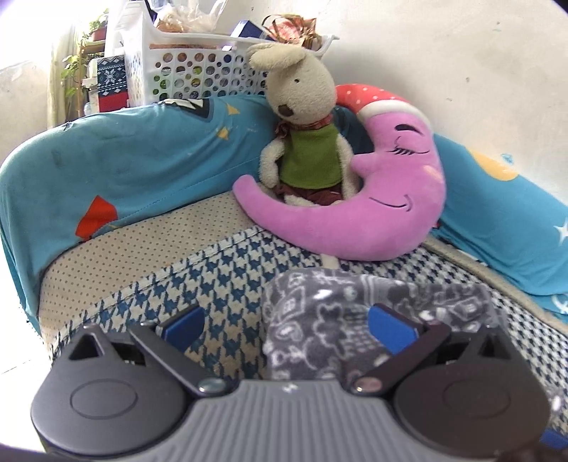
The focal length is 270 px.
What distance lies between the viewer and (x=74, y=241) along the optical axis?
23.2cm

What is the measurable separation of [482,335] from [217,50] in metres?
0.47

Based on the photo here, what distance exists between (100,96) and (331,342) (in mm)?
591

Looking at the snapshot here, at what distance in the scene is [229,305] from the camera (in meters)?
0.25

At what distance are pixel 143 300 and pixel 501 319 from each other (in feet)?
1.18

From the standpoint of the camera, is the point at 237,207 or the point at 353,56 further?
the point at 353,56

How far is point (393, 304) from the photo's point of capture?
0.21m

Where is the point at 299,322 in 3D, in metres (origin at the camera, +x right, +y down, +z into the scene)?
(0.006, 0.052, 0.171)

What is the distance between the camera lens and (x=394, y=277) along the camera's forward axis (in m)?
0.33

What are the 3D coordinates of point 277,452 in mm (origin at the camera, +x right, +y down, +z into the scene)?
(-2, 39, 39)

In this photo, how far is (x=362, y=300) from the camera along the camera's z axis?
0.614 ft

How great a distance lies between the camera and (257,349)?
0.709 feet

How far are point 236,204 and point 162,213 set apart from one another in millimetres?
108

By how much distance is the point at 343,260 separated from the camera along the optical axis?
1.105 feet

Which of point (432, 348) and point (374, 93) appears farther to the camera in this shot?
point (374, 93)

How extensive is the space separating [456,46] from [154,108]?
57.9 cm

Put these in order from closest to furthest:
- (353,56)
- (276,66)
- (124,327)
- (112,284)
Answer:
(124,327) < (112,284) < (276,66) < (353,56)

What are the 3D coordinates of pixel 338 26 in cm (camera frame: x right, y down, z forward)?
(12.7, -56.8, 50.7)

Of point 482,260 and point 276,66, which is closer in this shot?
point 276,66

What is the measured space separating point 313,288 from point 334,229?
5.51 inches

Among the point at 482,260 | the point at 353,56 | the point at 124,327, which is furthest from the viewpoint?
the point at 353,56

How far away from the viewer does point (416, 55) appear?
42.3 centimetres

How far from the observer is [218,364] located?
196 mm
